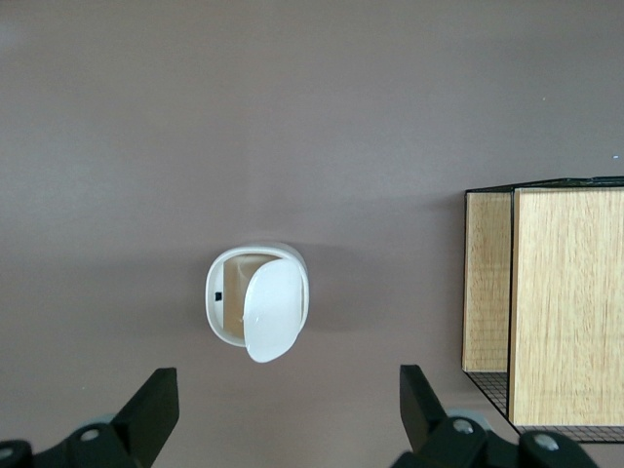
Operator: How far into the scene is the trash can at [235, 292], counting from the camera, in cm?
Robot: 48.5 cm
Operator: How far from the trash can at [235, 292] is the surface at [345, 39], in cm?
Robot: 42.2 cm
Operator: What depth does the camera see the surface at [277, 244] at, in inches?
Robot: 23.4 in
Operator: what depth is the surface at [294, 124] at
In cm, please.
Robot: 59.8 cm
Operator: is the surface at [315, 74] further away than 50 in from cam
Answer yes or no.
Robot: No
